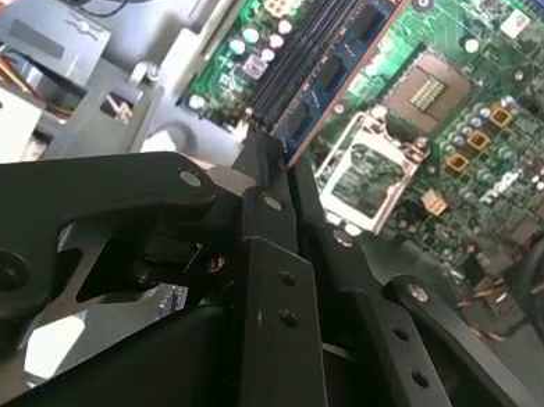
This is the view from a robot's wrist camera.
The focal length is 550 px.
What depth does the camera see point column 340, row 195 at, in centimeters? Around 34.7 cm
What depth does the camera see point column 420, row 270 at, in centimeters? Around 39.2 cm
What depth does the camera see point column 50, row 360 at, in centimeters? Around 23.0 cm
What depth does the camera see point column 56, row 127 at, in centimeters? Around 23.1 cm
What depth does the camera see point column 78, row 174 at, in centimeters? Around 9.3 cm
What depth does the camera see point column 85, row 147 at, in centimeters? Around 23.3 cm
